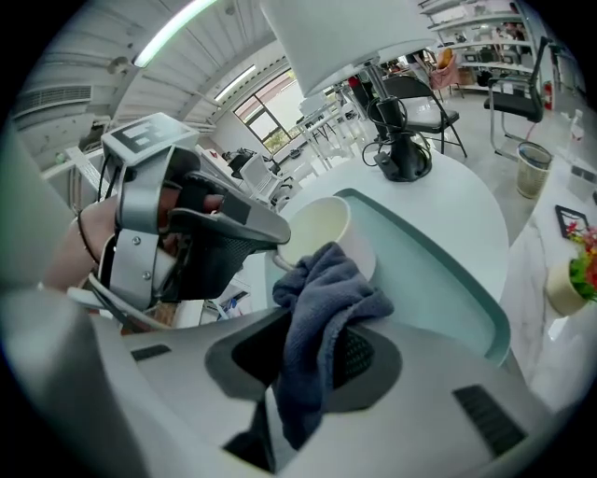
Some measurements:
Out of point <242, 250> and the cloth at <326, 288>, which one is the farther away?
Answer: Point <242, 250>.
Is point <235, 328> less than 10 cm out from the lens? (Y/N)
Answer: Y.
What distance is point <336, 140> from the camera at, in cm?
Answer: 276.5 cm.
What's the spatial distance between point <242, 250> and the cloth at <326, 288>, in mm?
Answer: 82 mm.
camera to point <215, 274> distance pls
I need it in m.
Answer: 0.108 m.
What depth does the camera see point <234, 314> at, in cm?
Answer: 89.3 cm.
